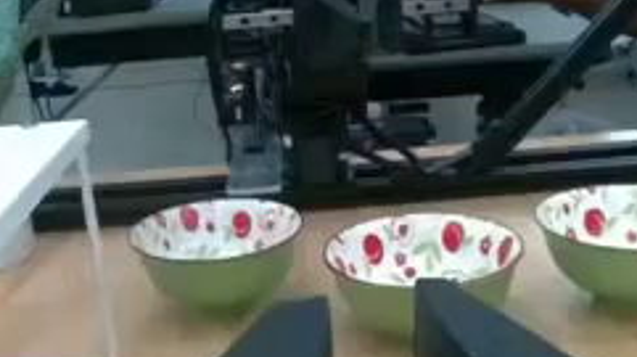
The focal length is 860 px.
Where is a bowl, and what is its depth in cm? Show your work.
Position in the image: (204, 273)
Endpoints: (141, 257), (292, 257)
Size in pixels = 292 - 141 = 151 px
Real size ~ 9.7 cm
Distance from the camera = focal length * real size / size in pixels = 860 * 9.7 / 151 = 55.2 cm
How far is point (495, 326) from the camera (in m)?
0.089
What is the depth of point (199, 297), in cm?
56.7
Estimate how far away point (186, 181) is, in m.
0.809
